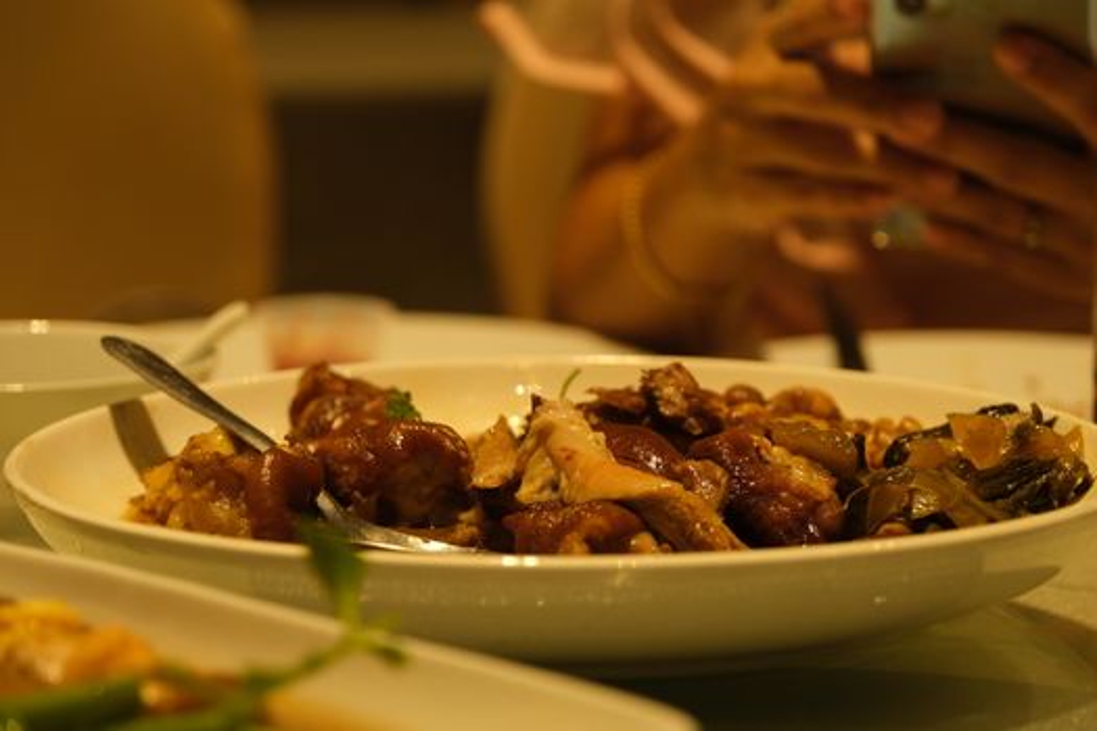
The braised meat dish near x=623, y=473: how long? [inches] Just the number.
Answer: 9.5
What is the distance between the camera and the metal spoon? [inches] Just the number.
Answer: 28.0
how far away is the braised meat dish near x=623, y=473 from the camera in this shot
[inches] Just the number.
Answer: 25.4
